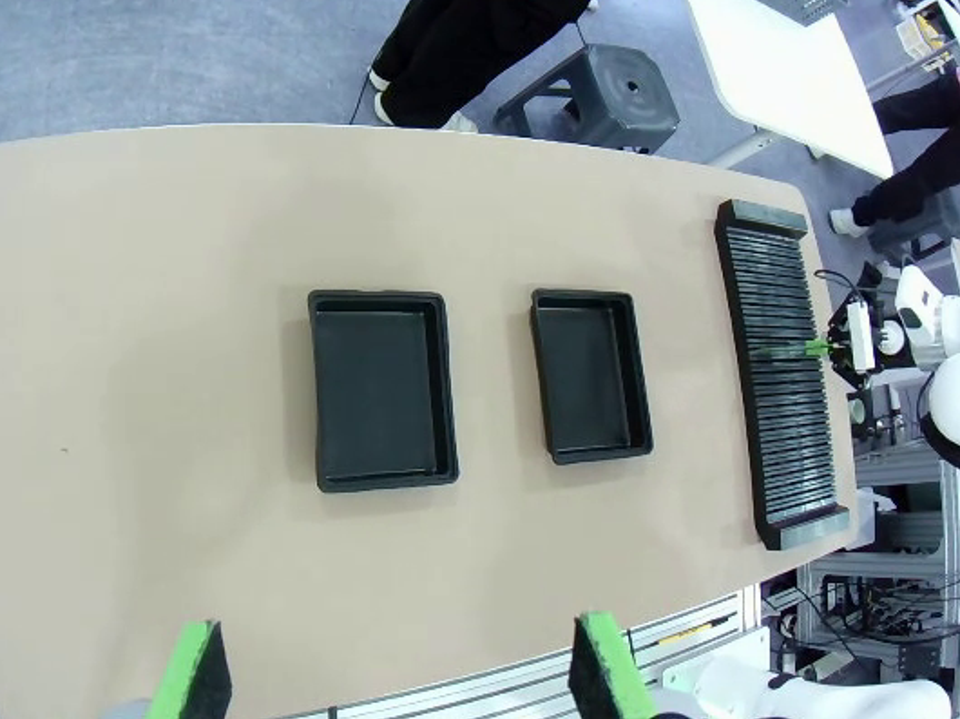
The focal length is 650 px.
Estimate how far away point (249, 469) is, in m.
0.599
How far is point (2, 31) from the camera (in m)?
1.288
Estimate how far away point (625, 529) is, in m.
0.724
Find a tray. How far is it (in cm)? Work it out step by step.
Pixel: (381, 341)
Edges: (378, 293), (388, 488)
Apparent size = sqrt((388 - 378)^2 + (488 - 293)^2) = 195 px
True size ≈ 18.9 cm
Distance = focal length * true size / apparent size = 650 * 18.9 / 195 = 63.0 cm
